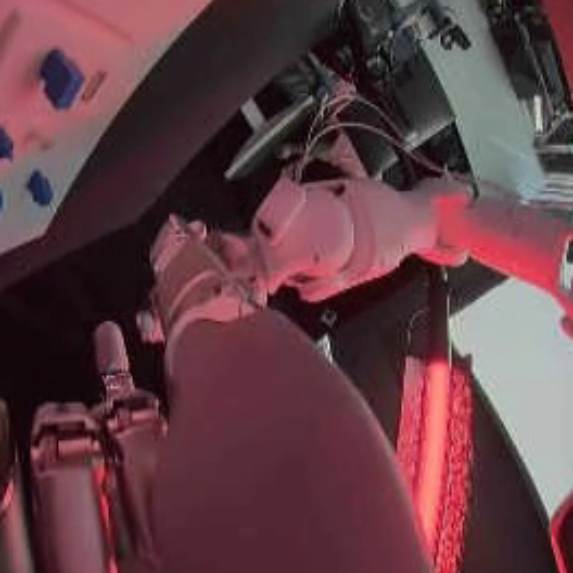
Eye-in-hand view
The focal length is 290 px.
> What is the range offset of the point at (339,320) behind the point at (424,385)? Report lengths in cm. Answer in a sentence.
I'd say 238.9 centimetres.
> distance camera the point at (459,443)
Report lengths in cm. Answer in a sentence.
It's about 44.4 centimetres away.
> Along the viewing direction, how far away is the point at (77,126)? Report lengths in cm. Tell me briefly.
Somewhere near 20.8 centimetres.
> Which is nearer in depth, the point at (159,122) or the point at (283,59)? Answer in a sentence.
The point at (159,122) is the nearer one.
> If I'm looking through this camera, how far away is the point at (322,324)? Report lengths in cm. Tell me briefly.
Roughly 297.3 centimetres.
